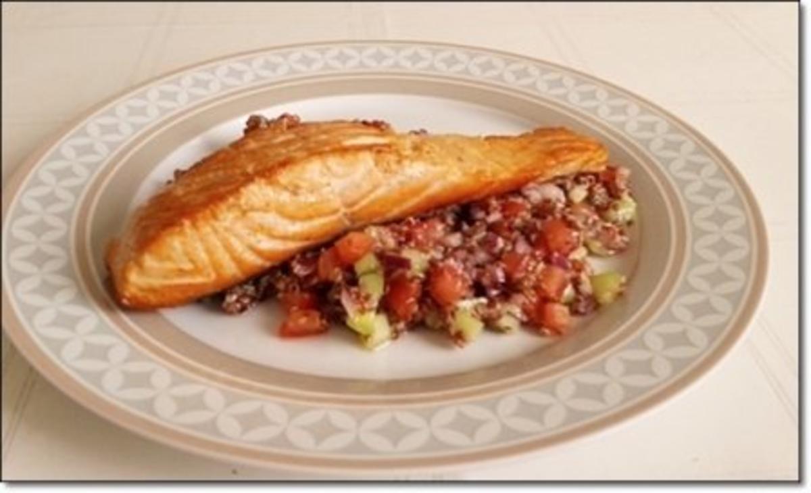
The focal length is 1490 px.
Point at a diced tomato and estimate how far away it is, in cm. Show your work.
Position in the image: (402, 296)
Edge pixels: (402, 271), (402, 320)
Apparent size = 320 - 271 = 49 px
Physical size: about 1.6 cm
Depth = focal length * physical size / apparent size = 1490 * 1.6 / 49 = 48.7 cm
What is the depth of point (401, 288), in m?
0.49
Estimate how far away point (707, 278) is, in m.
0.50
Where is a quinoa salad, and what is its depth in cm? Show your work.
Position in the image: (461, 266)
Edge pixels: (227, 312), (626, 233)
Apparent size = sqrt((626 - 227)^2 + (312 - 233)^2) = 407 px
Physical size: about 13.7 cm
Depth = focal length * physical size / apparent size = 1490 * 13.7 / 407 = 50.2 cm
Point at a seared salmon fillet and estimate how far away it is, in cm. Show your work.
Position in the image: (313, 195)
Edge pixels: (106, 256), (597, 143)
Apparent size = sqrt((597 - 106)^2 + (256 - 143)^2) = 504 px
Physical size: about 17.2 cm
Depth = focal length * physical size / apparent size = 1490 * 17.2 / 504 = 50.8 cm
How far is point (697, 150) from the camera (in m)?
0.57
